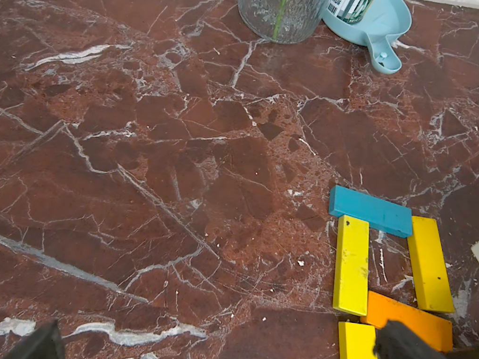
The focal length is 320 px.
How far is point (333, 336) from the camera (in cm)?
30.2
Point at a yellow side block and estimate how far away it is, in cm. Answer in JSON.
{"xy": [352, 244], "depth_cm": 32.8}
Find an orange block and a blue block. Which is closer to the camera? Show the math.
Orange block: at (384, 308), depth ≈ 30.6 cm
Blue block: at (387, 216), depth ≈ 34.8 cm
Compare the depths: 30.6 < 34.8
Closer: orange block
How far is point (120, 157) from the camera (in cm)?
34.2
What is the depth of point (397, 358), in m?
0.084
